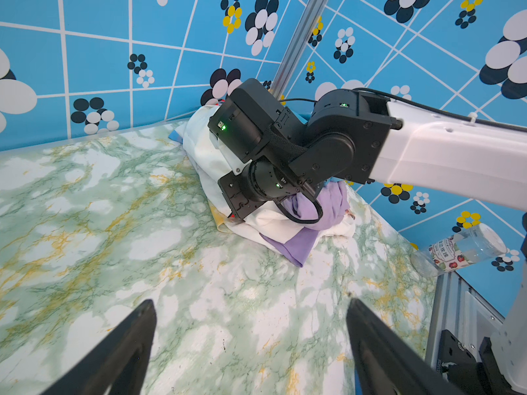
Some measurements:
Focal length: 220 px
Fingertips: closer than 16 cm to the cloth near (266,226)? -> Nope
